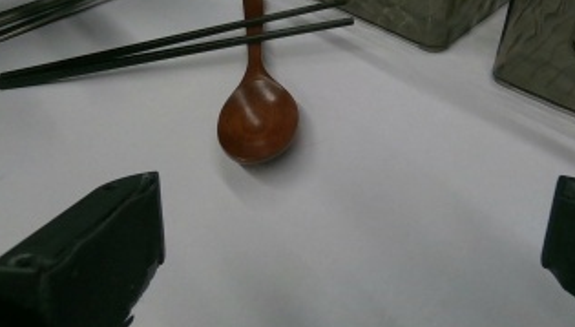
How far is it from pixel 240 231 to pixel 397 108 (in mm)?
103

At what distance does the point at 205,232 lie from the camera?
0.176 meters

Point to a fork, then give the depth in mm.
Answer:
(66, 10), 340 mm

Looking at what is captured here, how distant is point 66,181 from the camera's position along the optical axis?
0.211 metres

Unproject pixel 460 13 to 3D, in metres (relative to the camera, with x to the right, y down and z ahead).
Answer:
(0.101, -0.087, 0.223)

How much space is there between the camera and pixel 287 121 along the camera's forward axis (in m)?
0.190

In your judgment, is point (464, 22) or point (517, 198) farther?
point (464, 22)

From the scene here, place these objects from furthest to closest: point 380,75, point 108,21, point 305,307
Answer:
1. point 108,21
2. point 380,75
3. point 305,307

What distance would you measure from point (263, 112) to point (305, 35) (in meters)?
0.097

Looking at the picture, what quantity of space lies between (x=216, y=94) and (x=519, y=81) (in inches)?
6.61

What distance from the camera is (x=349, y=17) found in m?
0.271

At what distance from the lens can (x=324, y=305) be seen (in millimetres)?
147

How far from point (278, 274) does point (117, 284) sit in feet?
0.307

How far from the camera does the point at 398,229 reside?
0.161 m

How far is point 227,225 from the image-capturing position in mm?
177

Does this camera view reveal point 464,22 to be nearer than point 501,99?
No

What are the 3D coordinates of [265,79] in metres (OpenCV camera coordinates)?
(-0.011, -0.045, 0.213)

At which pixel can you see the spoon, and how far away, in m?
[258, 114], 0.192 m

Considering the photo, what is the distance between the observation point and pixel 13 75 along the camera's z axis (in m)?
0.281
